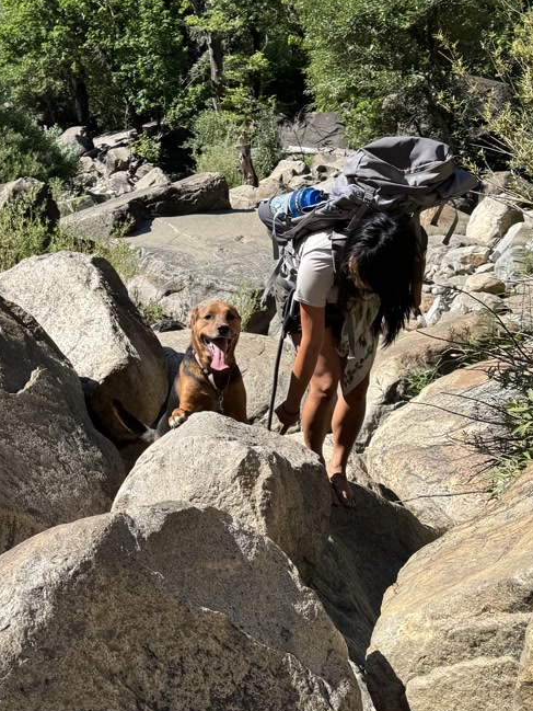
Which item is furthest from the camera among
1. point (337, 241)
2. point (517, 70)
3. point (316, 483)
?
point (517, 70)

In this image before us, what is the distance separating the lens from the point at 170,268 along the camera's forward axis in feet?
34.7

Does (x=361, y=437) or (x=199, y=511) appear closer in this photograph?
(x=199, y=511)

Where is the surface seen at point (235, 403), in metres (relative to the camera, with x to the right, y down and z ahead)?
(-0.16, 0.24, 4.83)

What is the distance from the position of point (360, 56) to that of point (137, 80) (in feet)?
30.2

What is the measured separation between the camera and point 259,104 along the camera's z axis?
83.0 feet

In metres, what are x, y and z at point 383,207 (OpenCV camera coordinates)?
(0.50, -0.64, 4.16)

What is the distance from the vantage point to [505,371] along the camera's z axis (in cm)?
448

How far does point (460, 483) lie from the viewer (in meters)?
4.44

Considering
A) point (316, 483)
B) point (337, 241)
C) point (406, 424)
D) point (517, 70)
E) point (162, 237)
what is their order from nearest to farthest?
point (316, 483) < point (337, 241) < point (406, 424) < point (162, 237) < point (517, 70)

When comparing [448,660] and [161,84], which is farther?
[161,84]

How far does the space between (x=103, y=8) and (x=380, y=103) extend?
9799mm

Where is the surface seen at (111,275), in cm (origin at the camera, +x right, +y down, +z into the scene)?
(-95, -49, 585)

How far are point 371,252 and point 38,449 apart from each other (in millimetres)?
1621

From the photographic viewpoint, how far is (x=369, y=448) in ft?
17.1

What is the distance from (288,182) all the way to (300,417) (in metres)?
15.8

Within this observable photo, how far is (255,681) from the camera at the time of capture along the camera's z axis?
216 cm

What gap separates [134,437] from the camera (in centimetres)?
495

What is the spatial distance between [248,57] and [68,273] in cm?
2195

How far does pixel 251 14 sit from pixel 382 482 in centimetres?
2280

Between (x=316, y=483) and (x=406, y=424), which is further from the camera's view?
(x=406, y=424)

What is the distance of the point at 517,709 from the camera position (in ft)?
7.46

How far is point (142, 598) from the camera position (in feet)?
6.74
